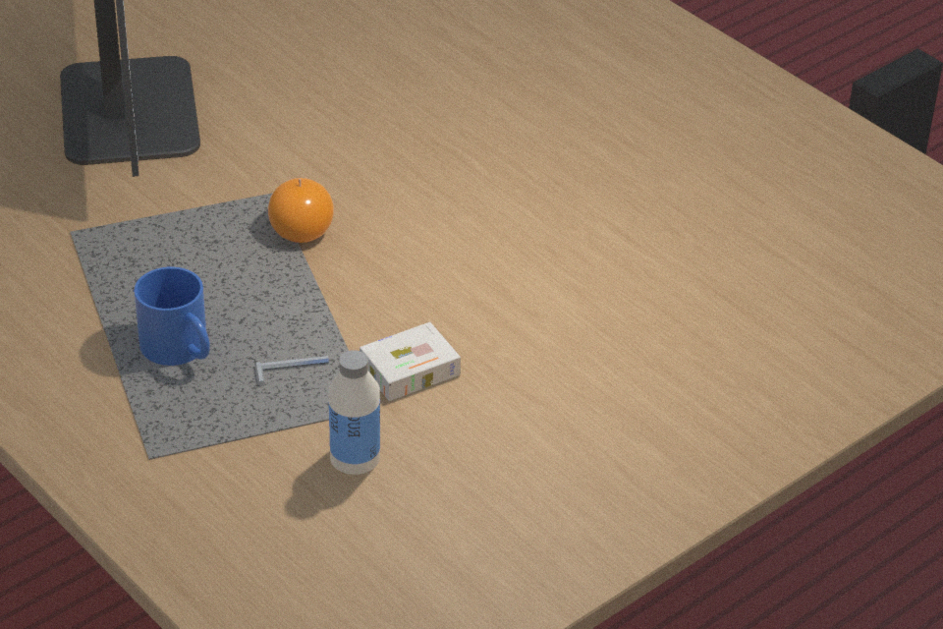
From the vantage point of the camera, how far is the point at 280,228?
263.5 centimetres

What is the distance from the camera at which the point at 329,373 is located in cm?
248.9

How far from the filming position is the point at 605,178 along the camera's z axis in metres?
2.784

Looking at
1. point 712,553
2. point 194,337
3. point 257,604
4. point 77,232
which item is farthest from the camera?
point 712,553

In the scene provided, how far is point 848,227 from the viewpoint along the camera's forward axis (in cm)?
271.8

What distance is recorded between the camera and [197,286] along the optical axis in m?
2.492

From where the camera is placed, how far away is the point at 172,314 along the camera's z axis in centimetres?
244.6

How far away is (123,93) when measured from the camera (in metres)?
2.819

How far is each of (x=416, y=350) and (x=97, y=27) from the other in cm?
62.2

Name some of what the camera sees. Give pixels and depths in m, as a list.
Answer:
- box [412, 361]: 2.470 m
- hex key [286, 364]: 2.491 m

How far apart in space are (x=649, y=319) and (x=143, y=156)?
682mm

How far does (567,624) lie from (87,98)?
106.2cm

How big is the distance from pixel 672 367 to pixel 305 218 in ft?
1.536

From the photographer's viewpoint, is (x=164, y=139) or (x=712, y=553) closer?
(x=164, y=139)

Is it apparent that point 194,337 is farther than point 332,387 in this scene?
Yes

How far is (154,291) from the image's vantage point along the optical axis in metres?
2.510

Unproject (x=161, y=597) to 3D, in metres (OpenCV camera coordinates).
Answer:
(-0.311, 0.283, 2.230)

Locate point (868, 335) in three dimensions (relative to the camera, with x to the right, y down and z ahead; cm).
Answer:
(45.8, 2.4, 256.4)
